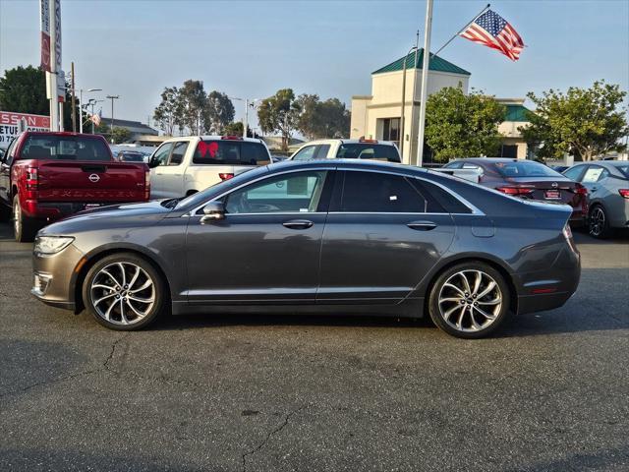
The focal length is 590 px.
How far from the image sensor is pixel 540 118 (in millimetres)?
37344

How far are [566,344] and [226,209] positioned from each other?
3.23 m

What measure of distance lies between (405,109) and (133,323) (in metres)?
39.5

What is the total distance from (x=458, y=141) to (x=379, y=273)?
32.4 meters

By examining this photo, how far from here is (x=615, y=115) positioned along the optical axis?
35.2 m

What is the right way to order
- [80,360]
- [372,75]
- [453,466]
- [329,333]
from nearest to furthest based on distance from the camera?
[453,466]
[80,360]
[329,333]
[372,75]

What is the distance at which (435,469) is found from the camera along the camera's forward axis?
3109mm

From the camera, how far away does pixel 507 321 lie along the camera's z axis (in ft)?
19.3

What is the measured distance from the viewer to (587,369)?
4.59m

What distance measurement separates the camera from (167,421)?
3.56 metres

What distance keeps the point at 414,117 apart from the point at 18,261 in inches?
1439

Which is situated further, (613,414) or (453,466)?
(613,414)

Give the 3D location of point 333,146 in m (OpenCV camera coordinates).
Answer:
(0.39, -1.84, 12.00)

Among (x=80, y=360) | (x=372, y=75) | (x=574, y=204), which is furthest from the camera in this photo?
(x=372, y=75)

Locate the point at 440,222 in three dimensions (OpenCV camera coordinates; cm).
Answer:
(112, -12, 519)

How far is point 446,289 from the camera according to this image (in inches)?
207

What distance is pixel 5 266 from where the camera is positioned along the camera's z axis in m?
7.77

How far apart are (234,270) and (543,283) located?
2736 mm

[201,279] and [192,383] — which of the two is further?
[201,279]

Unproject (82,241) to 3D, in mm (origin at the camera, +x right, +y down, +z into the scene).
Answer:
(-2005, 47, 5062)

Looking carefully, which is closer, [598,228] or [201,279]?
[201,279]

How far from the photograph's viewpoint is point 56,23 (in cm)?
1811

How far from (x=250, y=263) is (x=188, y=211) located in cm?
72
